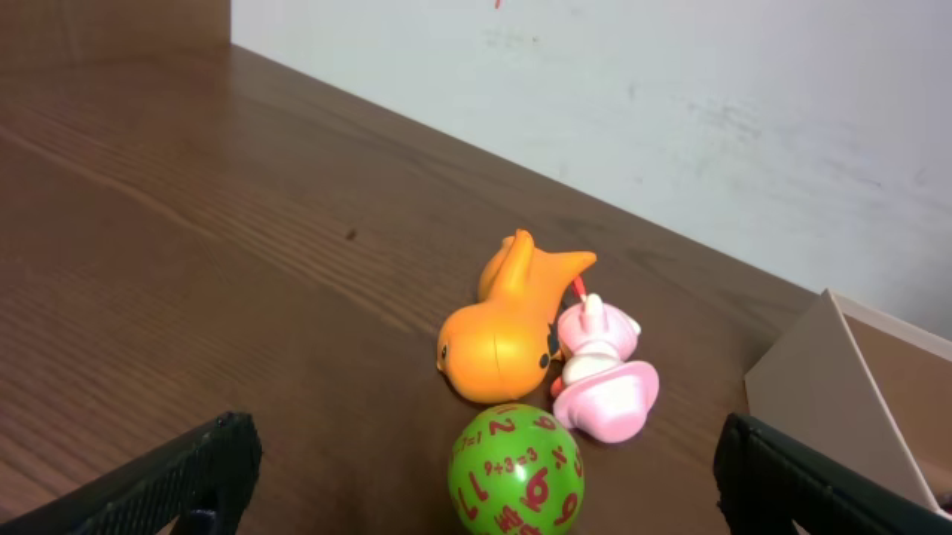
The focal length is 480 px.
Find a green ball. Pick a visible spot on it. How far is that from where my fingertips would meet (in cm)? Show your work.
Where the fingertips would meet: pixel (475, 440), depth ≈ 9.5 cm
Green ball: pixel (516, 482), depth ≈ 21.0 cm
Forward = object depth - fingertip depth = 21.0 - 9.5 = 11.5 cm
Right of the fingertips ≈ 1.7 cm
Down from the fingertips ≈ 5.9 cm
Straight-line distance = √(forward² + right² + down²) = √(11.5² + 1.7² + 5.9²) = 13.0 cm
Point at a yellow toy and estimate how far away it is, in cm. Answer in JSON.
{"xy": [494, 357], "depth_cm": 27.3}
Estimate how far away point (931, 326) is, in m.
0.57
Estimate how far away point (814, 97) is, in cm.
48.9
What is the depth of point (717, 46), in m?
0.49
